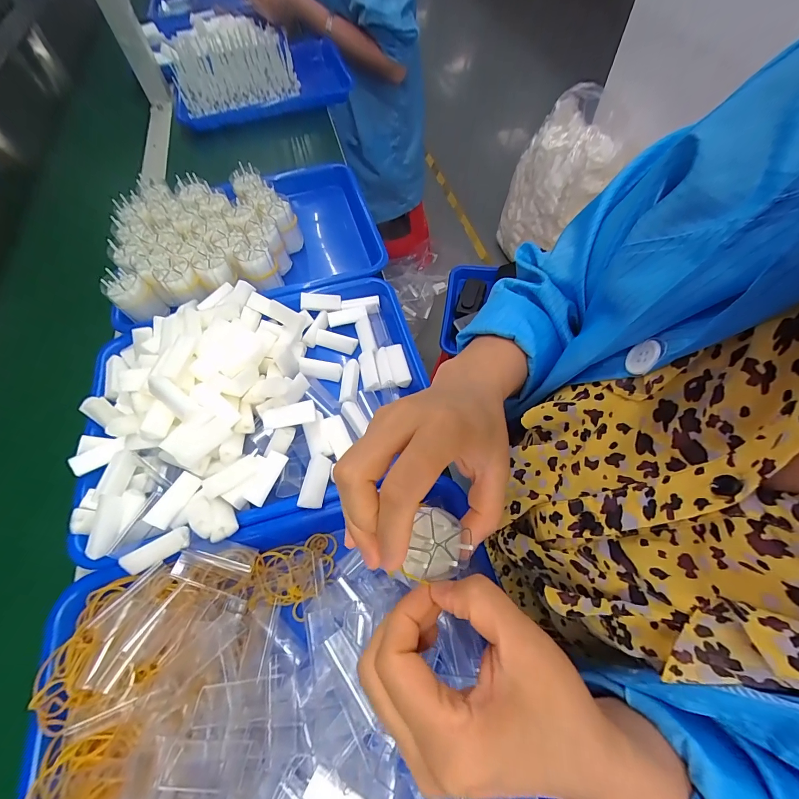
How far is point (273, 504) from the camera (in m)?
0.324
